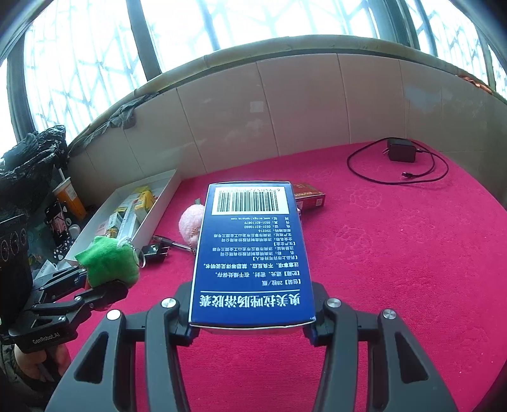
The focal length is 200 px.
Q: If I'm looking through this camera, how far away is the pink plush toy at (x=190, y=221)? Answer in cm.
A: 27.0 cm
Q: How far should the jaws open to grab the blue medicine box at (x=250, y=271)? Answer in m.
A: 0.048 m
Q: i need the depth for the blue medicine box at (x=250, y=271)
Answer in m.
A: 0.079 m
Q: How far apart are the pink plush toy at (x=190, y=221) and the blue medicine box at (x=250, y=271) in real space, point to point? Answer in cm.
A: 21.0 cm
